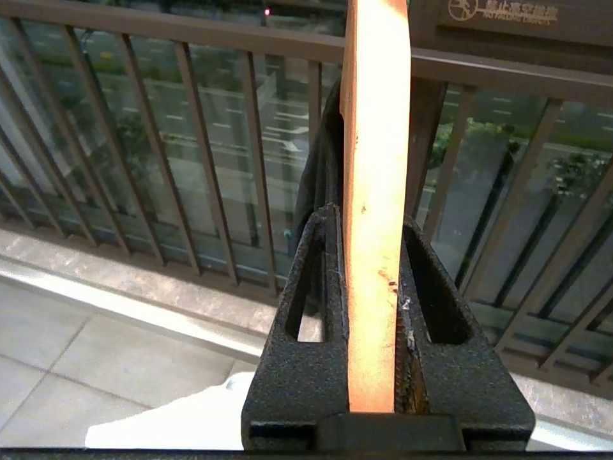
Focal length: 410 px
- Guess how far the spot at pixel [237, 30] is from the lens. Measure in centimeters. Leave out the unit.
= 67.2
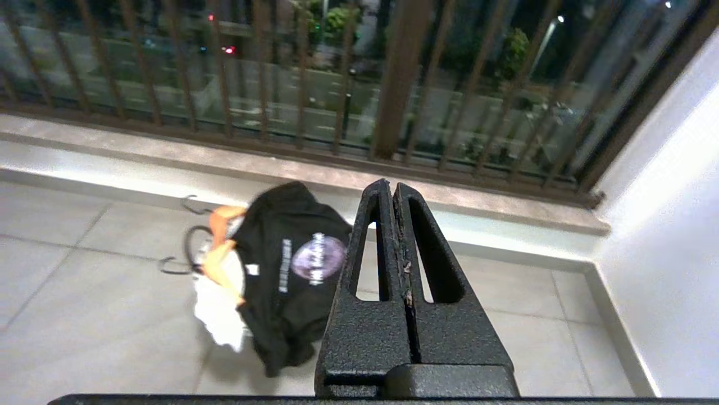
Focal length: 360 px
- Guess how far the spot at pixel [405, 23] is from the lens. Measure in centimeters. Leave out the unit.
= 99.0
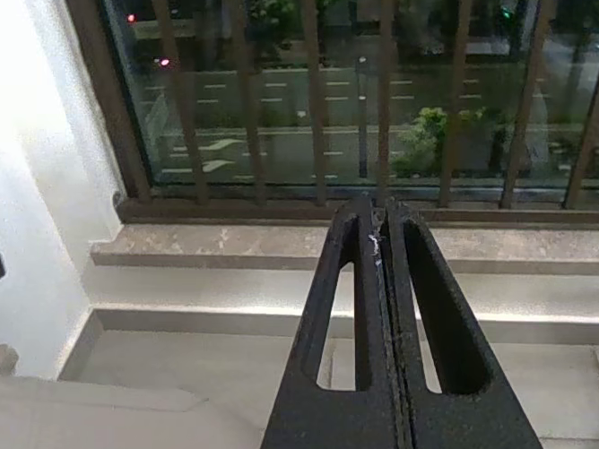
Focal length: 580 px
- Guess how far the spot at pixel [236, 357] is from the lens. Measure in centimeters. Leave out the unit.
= 136.7
